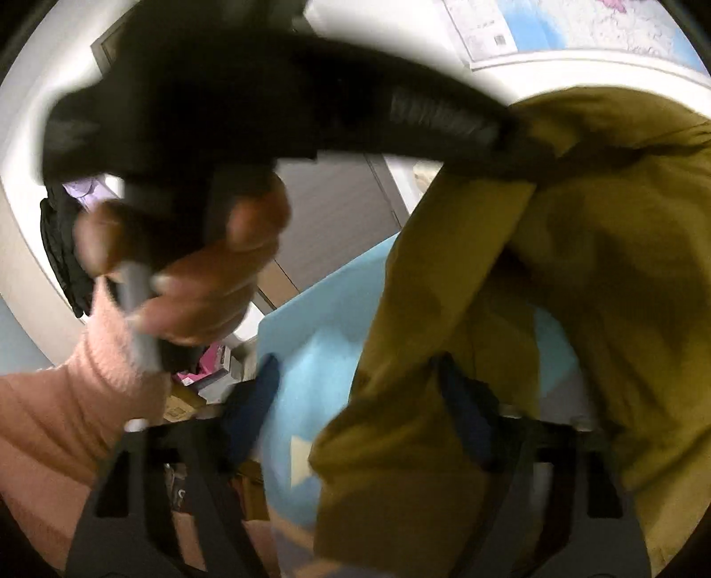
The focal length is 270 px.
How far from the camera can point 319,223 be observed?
121.9 centimetres

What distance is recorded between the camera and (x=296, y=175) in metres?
1.072

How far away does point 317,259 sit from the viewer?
4.236 ft

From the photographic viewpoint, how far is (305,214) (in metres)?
1.179

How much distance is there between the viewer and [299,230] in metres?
1.206

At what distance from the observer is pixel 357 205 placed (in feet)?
4.043

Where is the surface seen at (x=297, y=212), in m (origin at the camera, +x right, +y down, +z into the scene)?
(-0.268, -0.344, 1.163)

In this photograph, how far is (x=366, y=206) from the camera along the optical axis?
4.085ft

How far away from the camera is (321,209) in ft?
3.904

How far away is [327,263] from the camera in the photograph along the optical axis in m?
1.317
